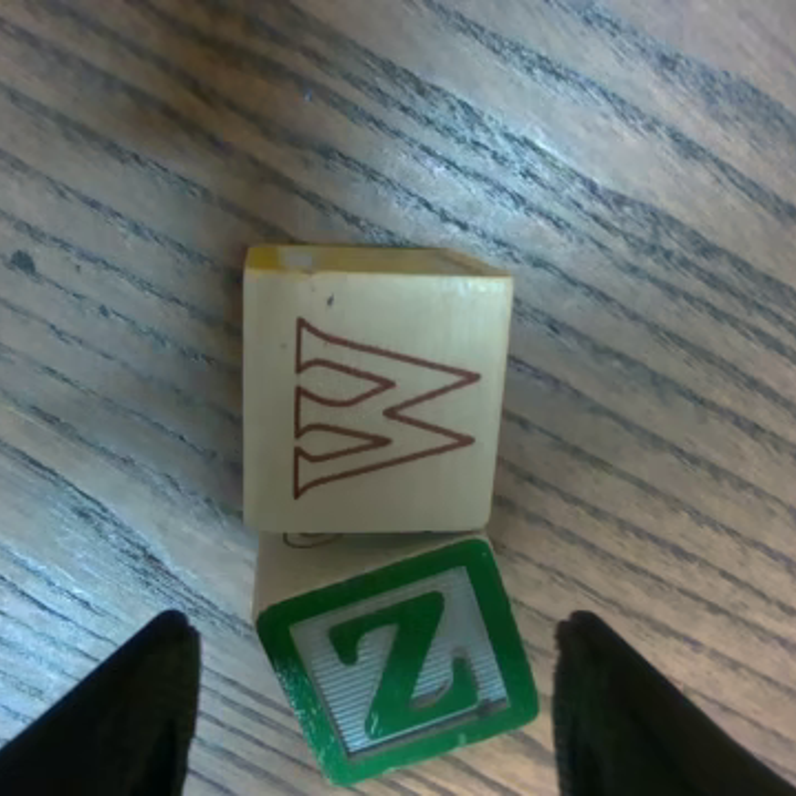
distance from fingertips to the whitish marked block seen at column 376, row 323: 4.6 cm
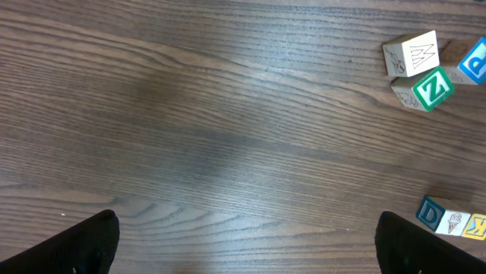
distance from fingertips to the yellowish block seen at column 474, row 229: 30.9 cm
